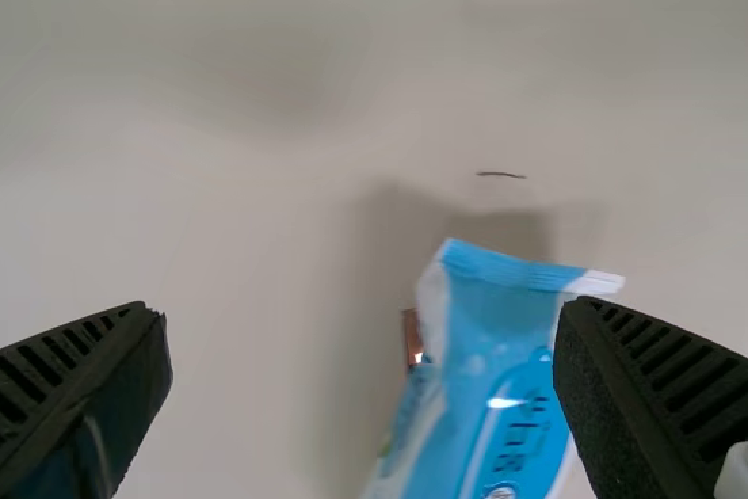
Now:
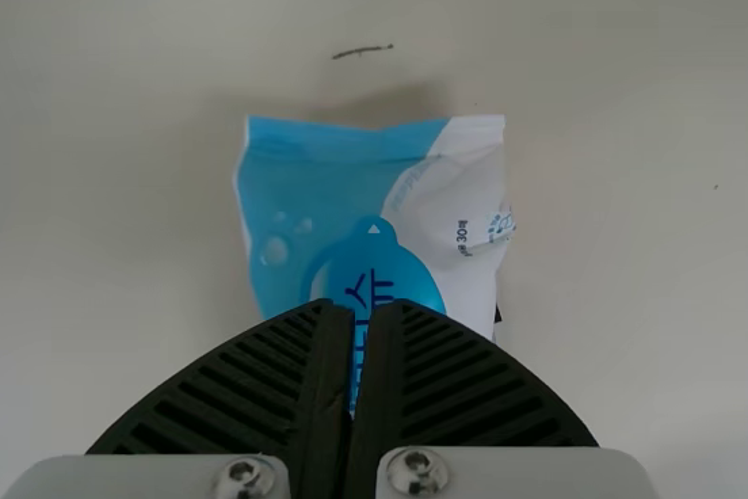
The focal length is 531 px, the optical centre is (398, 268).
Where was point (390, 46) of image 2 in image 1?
[525, 177]
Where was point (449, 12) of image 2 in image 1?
[572, 161]
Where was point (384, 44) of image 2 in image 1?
[520, 174]
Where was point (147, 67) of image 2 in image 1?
[318, 142]
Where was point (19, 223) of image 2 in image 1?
[153, 260]
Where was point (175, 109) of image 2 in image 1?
[336, 186]
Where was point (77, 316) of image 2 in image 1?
[193, 358]
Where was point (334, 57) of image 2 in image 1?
[478, 174]
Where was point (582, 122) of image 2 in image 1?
[639, 266]
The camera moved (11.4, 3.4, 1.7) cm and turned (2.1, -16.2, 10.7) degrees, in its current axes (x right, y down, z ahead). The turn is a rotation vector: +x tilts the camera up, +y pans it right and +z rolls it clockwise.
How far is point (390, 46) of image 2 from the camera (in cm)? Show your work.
Match in image 1: (525, 177)
Lens distortion: small
With the camera's turn undone = (525, 177) rotated by (-2.1, 16.2, -10.7) degrees = (677, 149)
Parallax in x = 677 - 390 = 287 px
Pixels from centre = 677 - 398 = 279 px
Depth = (focal length · move right - pixels from centre · move ahead) / parallax = (531 · 11.4 - 279 · 1.7) / 287 = (6053.4 - 474.3) / 287 = 5579.1 / 287 = 19.4 cm
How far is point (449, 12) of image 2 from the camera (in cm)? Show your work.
Match in image 1: (572, 161)
Lens distortion: small
With the camera's turn undone = (572, 161) rotated by (-2.1, 16.2, -10.7) degrees = (731, 118)
Parallax in x = 731 - 449 = 282 px
Pixels from centre = 731 - 398 = 333 px
Depth = (focal length · move right - pixels from centre · move ahead) / parallax = (531 · 11.4 - 333 · 1.7) / 282 = (6053.4 - 566.1) / 282 = 5487.3 / 282 = 19.5 cm
